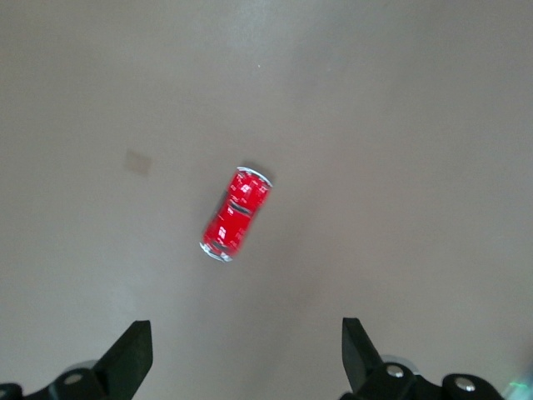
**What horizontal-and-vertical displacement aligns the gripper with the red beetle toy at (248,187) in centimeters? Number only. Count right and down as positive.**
[-1.3, -6.2]

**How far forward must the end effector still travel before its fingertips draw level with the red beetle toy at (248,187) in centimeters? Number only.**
21.2

